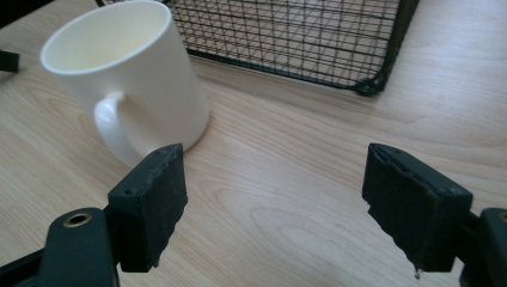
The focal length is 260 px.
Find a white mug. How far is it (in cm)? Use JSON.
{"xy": [133, 80], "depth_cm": 14.3}
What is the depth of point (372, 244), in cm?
14.8
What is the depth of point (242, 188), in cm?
18.2
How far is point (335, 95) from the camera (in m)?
0.223
